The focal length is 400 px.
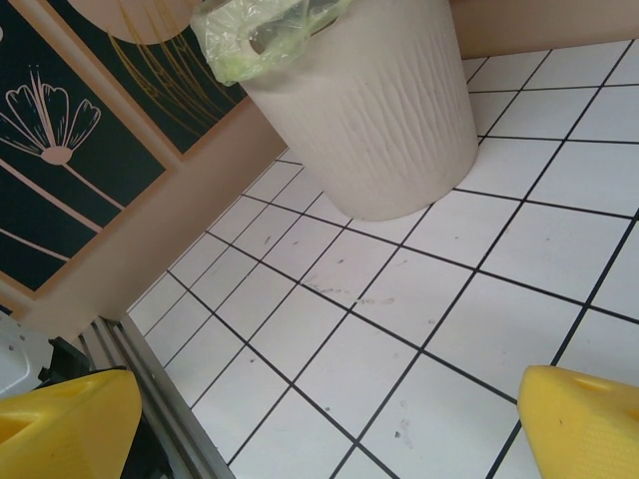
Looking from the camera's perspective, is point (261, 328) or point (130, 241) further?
point (130, 241)

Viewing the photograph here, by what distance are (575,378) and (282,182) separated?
67.0 cm

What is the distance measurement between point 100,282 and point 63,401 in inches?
29.09

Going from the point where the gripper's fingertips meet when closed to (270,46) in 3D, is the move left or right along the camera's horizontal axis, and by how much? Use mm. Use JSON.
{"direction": "left", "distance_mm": 45}

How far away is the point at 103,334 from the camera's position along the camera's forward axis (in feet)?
2.226

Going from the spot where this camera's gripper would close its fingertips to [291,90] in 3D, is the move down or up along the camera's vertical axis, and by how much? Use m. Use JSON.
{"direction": "up", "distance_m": 0.182}

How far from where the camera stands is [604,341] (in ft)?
0.969

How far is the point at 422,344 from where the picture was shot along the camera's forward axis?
1.211 ft

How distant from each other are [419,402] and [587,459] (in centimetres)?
28.5

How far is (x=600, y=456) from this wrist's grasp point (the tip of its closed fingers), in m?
0.053

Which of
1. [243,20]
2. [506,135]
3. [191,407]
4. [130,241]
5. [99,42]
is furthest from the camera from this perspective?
[130,241]

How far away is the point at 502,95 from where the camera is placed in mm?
563

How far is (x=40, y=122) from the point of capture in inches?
24.12

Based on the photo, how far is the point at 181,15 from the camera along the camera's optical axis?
70.6 centimetres

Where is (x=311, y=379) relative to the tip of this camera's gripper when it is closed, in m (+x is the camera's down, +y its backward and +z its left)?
(0.106, -0.312, 0.011)

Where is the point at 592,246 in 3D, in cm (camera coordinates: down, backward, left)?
(0.3, -34.9, -24.5)

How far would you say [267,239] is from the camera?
0.623m

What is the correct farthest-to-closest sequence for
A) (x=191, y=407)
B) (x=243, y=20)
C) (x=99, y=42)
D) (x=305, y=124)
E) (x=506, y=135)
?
(x=99, y=42) > (x=506, y=135) > (x=191, y=407) > (x=305, y=124) > (x=243, y=20)

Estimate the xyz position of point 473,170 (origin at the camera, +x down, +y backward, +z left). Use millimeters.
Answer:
(-92, -492, -193)

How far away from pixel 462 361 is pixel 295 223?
13.50 inches

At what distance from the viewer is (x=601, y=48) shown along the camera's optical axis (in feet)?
1.719

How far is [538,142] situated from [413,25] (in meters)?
0.222

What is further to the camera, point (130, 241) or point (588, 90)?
point (130, 241)

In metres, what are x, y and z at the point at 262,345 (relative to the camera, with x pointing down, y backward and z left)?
(0.122, -0.472, 0.068)

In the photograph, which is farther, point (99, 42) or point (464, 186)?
point (99, 42)

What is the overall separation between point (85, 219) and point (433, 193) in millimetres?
584

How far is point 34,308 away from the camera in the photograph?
2.186 ft
